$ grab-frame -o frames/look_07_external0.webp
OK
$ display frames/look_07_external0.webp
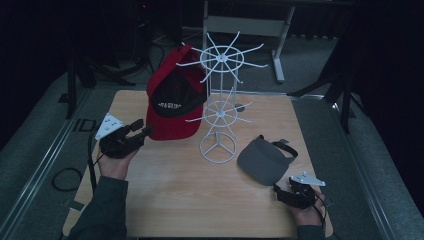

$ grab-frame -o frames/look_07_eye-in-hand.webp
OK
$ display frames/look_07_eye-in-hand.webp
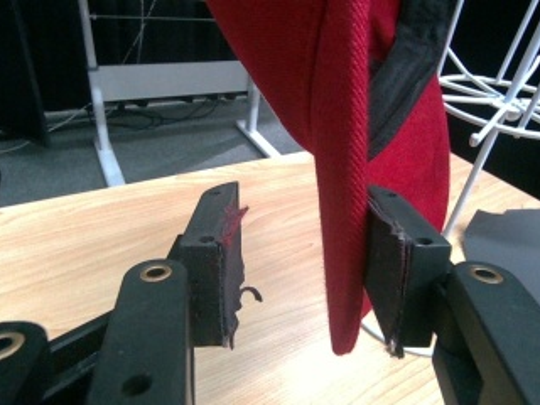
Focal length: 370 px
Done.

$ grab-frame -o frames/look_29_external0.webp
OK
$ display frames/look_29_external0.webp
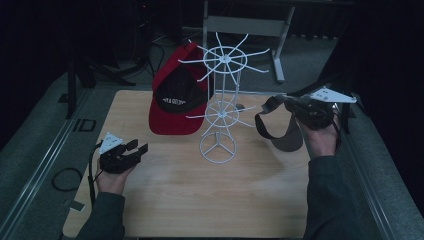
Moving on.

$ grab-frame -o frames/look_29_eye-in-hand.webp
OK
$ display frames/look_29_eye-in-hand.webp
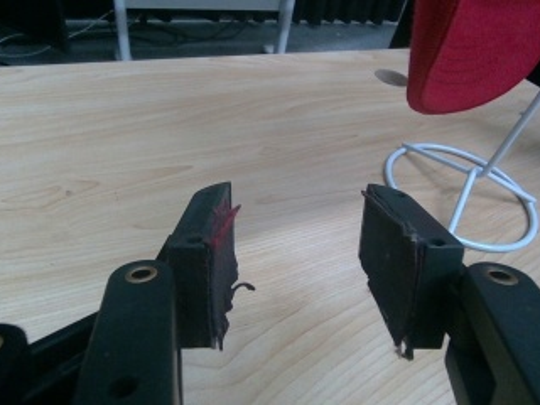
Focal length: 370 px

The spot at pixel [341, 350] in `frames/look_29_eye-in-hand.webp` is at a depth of 210 millimeters.
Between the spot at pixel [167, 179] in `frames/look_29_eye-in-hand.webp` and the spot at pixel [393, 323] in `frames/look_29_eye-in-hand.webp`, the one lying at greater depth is the spot at pixel [167, 179] in `frames/look_29_eye-in-hand.webp`.
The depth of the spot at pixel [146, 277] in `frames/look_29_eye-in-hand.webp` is 71 millimeters.
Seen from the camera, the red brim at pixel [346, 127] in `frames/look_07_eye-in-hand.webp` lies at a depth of 84 millimeters.
